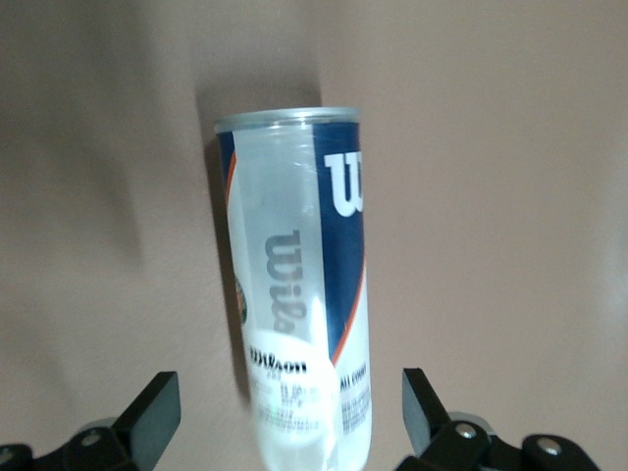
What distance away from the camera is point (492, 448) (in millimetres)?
99

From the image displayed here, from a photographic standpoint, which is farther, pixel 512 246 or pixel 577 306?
pixel 577 306

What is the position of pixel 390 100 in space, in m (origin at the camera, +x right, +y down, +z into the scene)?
(0.046, -0.085, 0.235)

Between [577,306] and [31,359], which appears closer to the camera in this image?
[31,359]

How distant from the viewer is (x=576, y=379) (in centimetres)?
36.7

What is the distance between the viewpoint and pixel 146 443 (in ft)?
0.393

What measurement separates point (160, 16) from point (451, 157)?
0.632 feet

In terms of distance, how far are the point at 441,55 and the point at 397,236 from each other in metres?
0.119

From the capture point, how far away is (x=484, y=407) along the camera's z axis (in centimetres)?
33.3

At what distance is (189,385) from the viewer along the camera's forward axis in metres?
0.239

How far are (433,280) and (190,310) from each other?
167 millimetres

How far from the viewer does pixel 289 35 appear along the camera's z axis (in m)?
0.211

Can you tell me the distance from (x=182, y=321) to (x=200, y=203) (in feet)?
0.236

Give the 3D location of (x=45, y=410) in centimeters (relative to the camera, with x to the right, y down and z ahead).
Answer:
(-15.5, 9.9, 21.5)

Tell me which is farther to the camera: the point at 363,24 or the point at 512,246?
the point at 512,246

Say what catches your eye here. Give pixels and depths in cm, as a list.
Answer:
- can [294, 285]: 17.1 cm

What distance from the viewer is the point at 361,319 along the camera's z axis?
18.9 centimetres

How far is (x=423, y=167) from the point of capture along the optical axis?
0.252 metres
